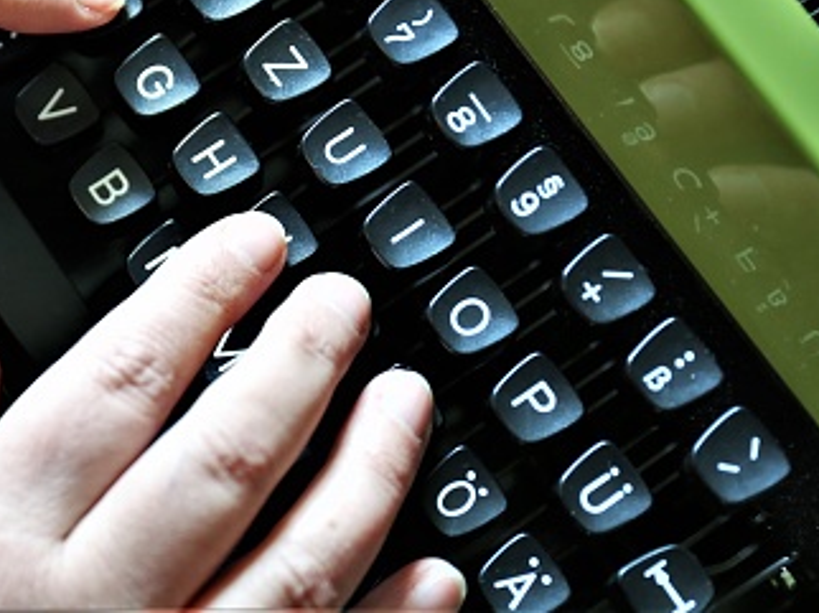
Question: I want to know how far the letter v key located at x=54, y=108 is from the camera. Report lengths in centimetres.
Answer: 44.9 cm

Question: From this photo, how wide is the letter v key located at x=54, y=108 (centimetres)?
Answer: 1.4 cm

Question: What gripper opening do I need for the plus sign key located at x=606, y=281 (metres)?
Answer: 0.016 m

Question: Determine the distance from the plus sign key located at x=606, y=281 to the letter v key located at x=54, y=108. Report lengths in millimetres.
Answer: 104 mm

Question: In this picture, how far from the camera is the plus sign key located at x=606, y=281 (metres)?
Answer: 0.429 m

